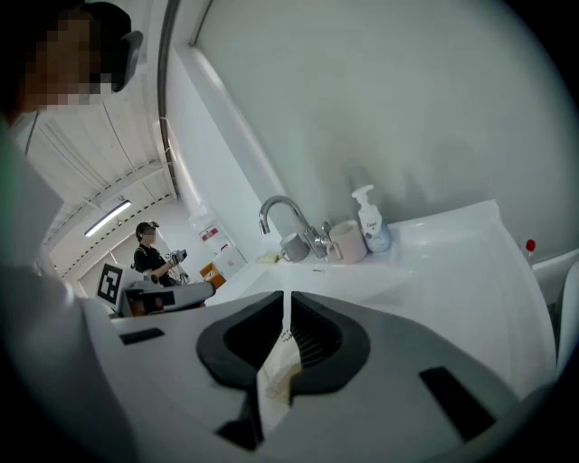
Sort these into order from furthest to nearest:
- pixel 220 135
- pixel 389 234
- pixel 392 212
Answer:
1. pixel 220 135
2. pixel 392 212
3. pixel 389 234

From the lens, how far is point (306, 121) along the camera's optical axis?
44.5cm

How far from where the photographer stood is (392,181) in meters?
0.37

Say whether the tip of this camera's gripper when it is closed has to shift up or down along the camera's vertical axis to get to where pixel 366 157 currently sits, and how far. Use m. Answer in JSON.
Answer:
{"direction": "up", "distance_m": 0.282}

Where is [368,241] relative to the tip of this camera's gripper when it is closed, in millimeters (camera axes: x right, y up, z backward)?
(205, 16, -208)

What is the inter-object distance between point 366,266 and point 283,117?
63.3 centimetres

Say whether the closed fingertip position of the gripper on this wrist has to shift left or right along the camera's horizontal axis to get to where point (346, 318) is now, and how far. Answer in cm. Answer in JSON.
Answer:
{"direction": "right", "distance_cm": 3.8}

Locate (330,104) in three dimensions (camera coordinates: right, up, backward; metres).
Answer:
(0.137, 0.414, -0.358)

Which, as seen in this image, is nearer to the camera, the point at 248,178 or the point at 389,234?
the point at 389,234

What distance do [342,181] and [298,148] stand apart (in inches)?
9.02

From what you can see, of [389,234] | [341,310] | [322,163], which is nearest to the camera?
[341,310]

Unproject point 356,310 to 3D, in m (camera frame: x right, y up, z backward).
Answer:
(0.040, -0.050, -0.069)

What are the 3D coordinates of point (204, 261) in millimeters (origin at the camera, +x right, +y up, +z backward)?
(-2340, -956, -3352)

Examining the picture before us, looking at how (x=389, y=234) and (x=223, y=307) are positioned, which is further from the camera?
(x=389, y=234)

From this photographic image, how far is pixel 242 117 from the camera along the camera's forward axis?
2.015ft

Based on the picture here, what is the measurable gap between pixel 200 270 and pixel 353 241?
12.991 feet

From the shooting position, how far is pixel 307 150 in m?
0.51

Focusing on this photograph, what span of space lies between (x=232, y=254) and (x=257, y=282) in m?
0.96

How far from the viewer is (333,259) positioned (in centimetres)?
41.4

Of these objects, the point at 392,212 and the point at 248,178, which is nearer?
the point at 392,212

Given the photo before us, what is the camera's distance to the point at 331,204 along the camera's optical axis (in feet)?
1.88

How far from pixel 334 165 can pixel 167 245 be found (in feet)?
14.60

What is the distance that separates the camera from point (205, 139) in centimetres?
68.8

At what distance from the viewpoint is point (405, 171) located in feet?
1.07

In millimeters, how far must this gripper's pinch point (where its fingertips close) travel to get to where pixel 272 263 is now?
578

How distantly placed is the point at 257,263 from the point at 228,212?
21.01 inches

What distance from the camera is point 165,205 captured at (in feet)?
10.01
